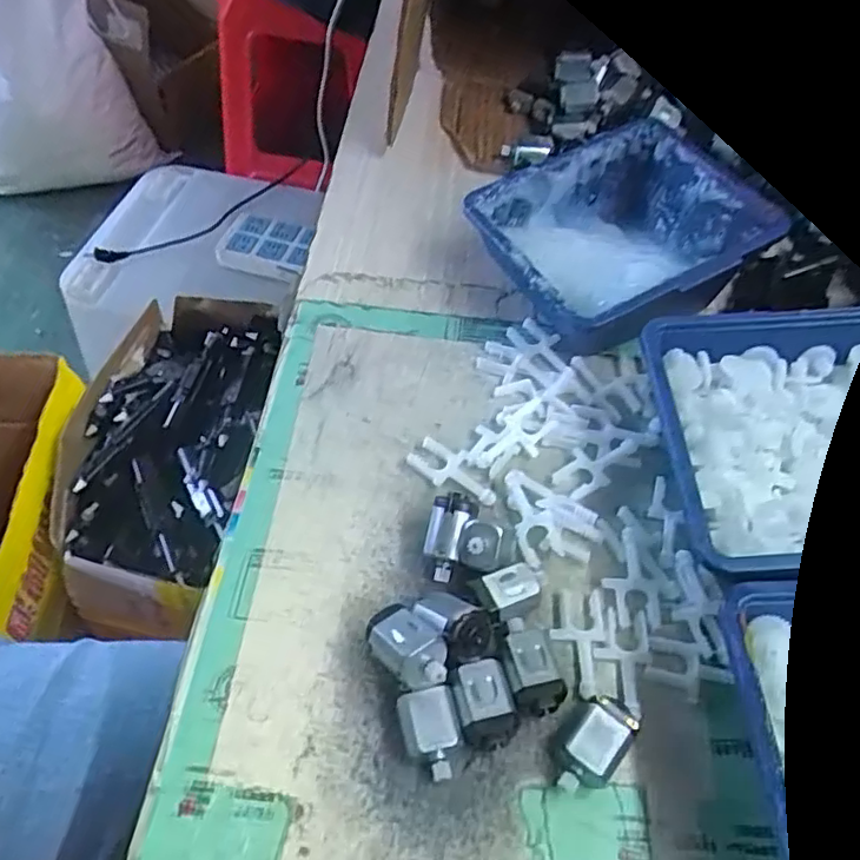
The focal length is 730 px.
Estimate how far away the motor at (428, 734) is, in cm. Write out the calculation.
Opposite edges: (420, 690), (443, 781)
True span: about 3.1 cm
Span in pixels = sqrt((443 - 420)^2 + (781 - 690)^2) = 94 px
Distance = focal length * true span / span in pixels = 730 * 3.1 / 94 = 24.1 cm
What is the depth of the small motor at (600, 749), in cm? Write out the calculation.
Opposite edges: (616, 703), (560, 788)
True span: about 3.4 cm
Span in pixels = sqrt((616 - 560)^2 + (788 - 703)^2) = 102 px
Distance = focal length * true span / span in pixels = 730 * 3.4 / 102 = 24.3 cm
